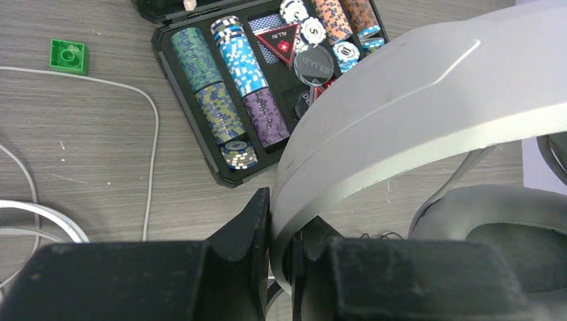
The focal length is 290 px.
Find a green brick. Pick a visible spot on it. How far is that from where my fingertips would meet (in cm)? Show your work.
Where the fingertips would meet: at (278, 197), depth ≈ 14.9 cm
Green brick: at (69, 53), depth ≈ 33.0 cm
Forward = object depth - fingertip depth = 33.0 - 14.9 = 18.1 cm
Right of the fingertips ≈ -24.4 cm
Down from the fingertips ≈ -14.3 cm
Straight-line distance = sqrt(forward^2 + right^2 + down^2) = sqrt(18.1^2 + (-24.4)^2 + (-14.3)^2) = 33.6 cm
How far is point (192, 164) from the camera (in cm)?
39.0
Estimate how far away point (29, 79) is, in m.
0.329
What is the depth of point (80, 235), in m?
0.321
